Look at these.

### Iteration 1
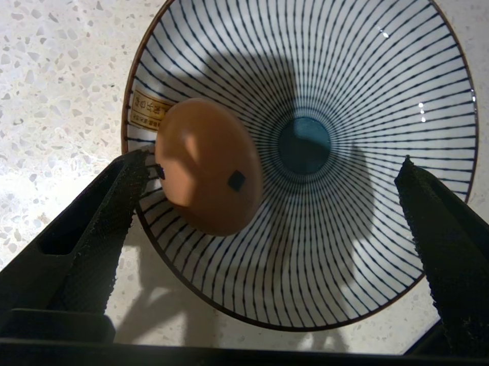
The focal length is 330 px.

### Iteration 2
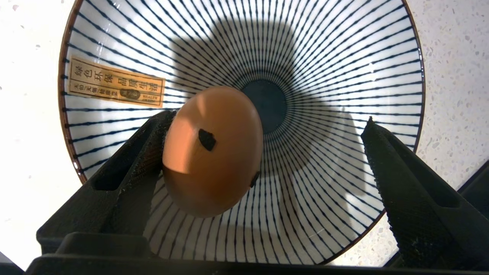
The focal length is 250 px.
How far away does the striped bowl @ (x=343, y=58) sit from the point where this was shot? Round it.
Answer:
around 6 inches
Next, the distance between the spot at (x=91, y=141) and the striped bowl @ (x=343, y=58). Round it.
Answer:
around 5 inches
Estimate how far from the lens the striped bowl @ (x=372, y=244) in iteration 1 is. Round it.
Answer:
around 7 inches
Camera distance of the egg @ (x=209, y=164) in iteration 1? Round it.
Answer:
around 5 inches
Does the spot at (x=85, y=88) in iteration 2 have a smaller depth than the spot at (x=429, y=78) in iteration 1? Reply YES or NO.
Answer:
YES
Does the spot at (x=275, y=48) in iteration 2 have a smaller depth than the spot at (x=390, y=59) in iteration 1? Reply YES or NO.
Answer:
YES
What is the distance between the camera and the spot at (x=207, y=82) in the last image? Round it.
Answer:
around 5 inches
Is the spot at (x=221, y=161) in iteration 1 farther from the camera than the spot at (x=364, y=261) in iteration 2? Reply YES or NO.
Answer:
NO
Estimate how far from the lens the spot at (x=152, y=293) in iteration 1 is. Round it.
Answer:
around 6 inches
